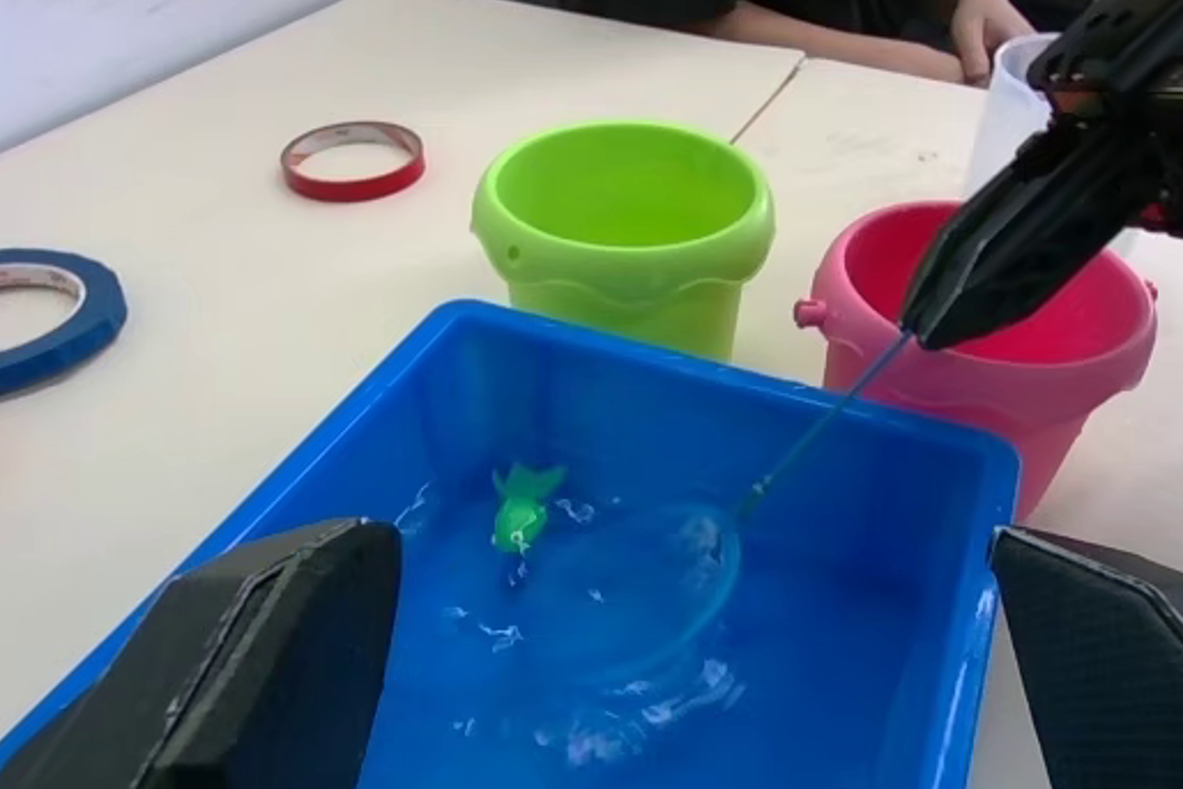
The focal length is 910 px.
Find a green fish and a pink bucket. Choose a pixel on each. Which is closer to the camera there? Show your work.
Green fish: pixel (528, 491), depth: about 32.1 cm
Pink bucket: pixel (1034, 399), depth: about 27.0 cm
Comparison: 27.0 < 32.1
Closer to the camera: pink bucket
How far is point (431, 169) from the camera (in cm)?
57.8
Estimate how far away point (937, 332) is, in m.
0.241
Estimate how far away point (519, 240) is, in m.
0.319
